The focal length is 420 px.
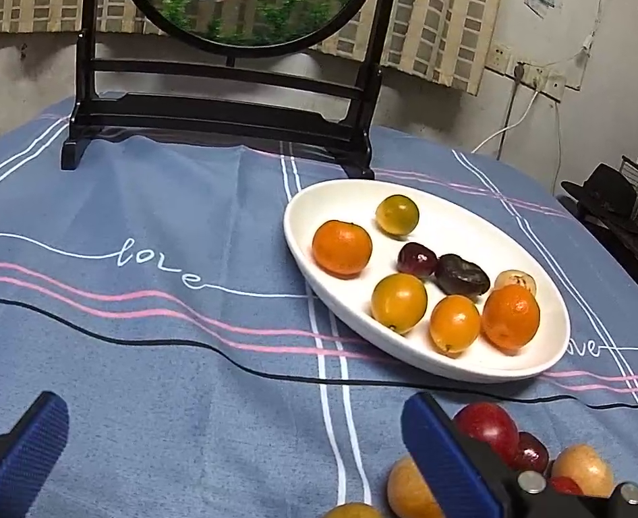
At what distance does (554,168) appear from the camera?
129.0 centimetres

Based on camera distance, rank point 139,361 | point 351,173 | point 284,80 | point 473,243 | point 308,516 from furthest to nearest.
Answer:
1. point 351,173
2. point 284,80
3. point 473,243
4. point 139,361
5. point 308,516

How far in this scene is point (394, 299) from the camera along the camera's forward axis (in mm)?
256

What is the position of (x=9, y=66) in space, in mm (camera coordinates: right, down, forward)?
(-877, -600, 877)

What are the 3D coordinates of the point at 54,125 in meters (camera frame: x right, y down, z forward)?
(-0.325, -0.177, 0.427)

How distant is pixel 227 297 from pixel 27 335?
0.130 m

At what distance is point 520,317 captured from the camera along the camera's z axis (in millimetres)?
267

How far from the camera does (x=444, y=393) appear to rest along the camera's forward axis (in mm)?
246

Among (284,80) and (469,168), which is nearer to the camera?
(284,80)

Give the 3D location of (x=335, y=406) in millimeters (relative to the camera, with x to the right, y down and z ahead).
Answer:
(11, 81, 221)

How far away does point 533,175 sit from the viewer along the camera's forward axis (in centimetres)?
129.4

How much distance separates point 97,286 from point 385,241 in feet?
0.807

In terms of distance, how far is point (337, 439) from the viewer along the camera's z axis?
0.203 metres

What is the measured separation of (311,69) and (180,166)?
792mm

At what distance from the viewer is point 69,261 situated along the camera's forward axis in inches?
9.73

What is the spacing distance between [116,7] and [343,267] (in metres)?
0.923

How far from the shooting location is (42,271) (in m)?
0.229

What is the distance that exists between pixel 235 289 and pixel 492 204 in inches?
15.92

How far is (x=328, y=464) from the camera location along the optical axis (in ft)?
0.599

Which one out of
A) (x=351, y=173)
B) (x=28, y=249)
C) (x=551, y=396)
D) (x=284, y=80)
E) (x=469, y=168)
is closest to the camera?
(x=28, y=249)

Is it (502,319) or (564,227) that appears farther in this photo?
(564,227)

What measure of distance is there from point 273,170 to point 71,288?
0.288 metres

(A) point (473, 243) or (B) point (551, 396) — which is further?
(A) point (473, 243)
